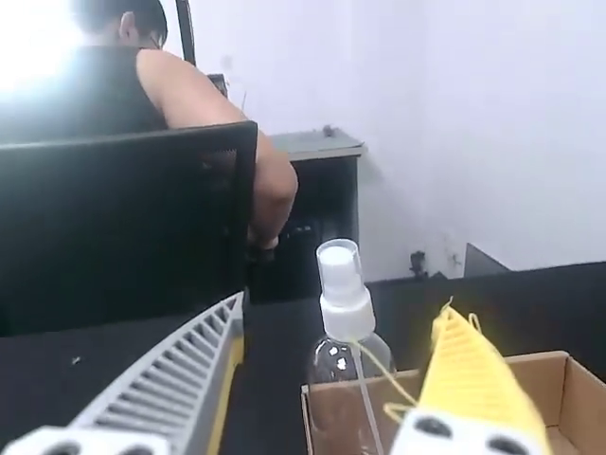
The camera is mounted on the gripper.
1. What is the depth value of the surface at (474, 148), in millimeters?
1281 millimeters.
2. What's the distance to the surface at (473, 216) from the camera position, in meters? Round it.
1.33 meters.
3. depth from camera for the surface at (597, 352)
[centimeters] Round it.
34 centimeters.
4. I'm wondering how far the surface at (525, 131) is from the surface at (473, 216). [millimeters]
344 millimeters.
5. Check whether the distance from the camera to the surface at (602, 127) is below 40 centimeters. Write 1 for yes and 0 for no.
0
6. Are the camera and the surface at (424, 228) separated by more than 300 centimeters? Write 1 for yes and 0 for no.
0
